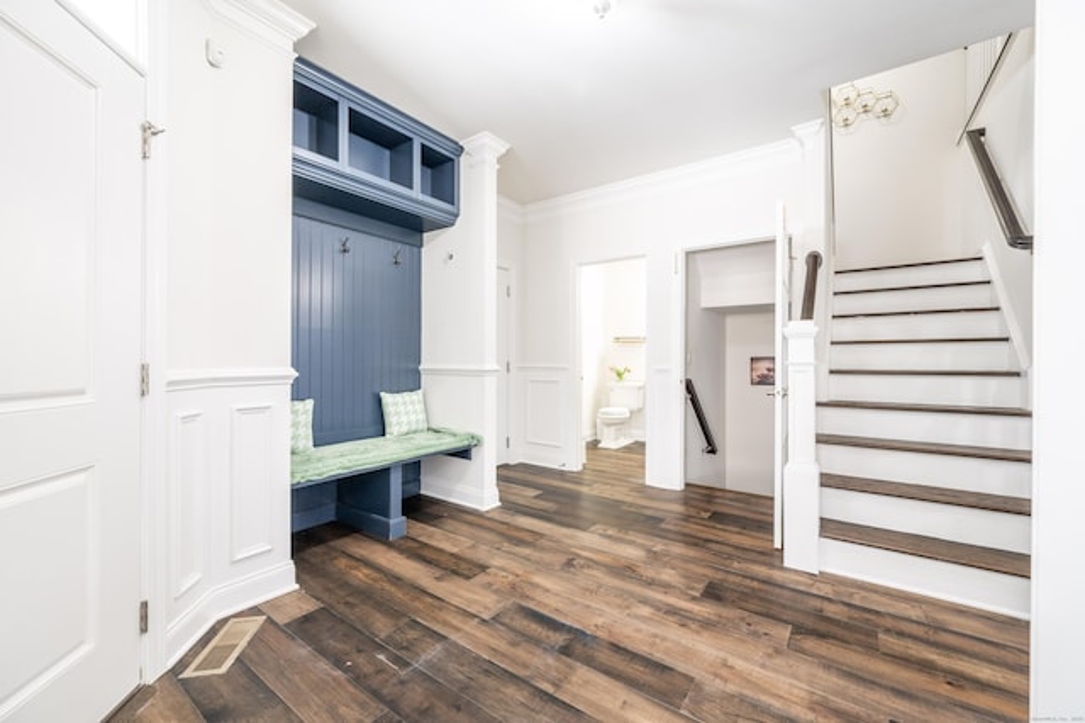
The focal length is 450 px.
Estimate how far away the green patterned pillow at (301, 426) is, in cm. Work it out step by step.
Edge pixels: (302, 399), (302, 452)
Actual size ≈ 32.1 cm
Apparent size = 452 − 399 = 53 px
Distance = focal length × actual size ÷ apparent size = 450 × 32.1 ÷ 53 = 272.5 cm
